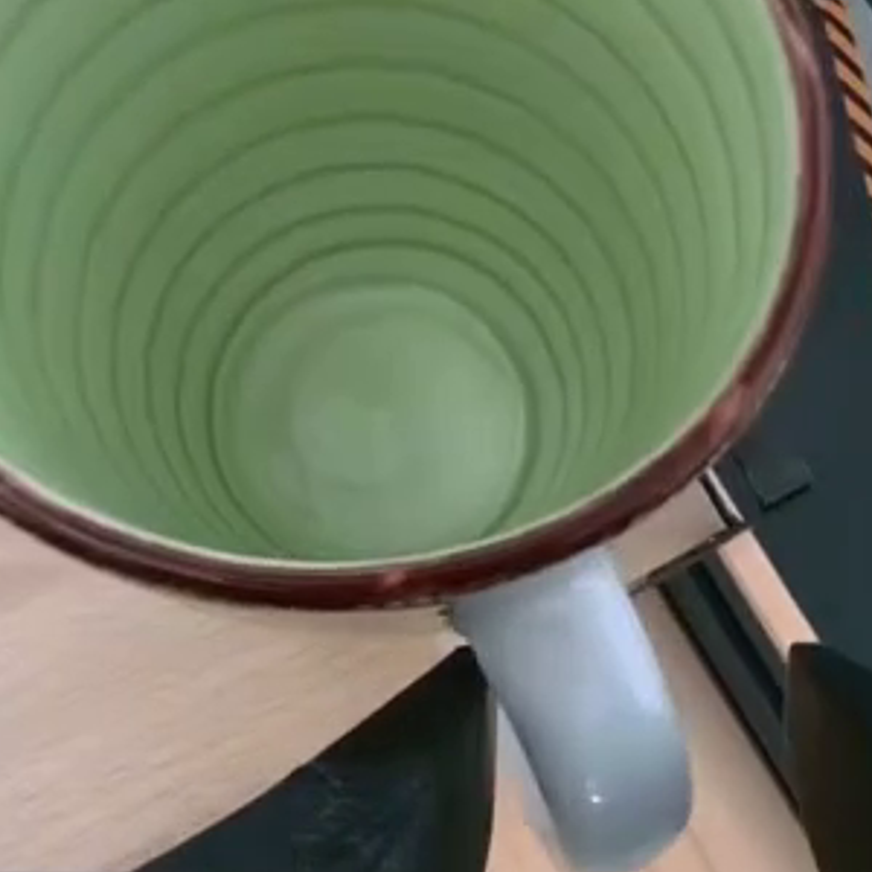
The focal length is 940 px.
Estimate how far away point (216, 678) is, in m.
0.17
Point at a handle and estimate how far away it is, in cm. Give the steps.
Location: (553, 629)
Endpoints: (522, 745), (663, 685)
Apparent span = √((663 - 522)² + (745 - 685)²) = 153 px
Actual span ≈ 1.7 cm
Depth = focal length × actual span / apparent span = 940 × 1.7 / 153 = 10.4 cm
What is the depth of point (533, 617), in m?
0.10
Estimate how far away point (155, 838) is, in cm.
16.2
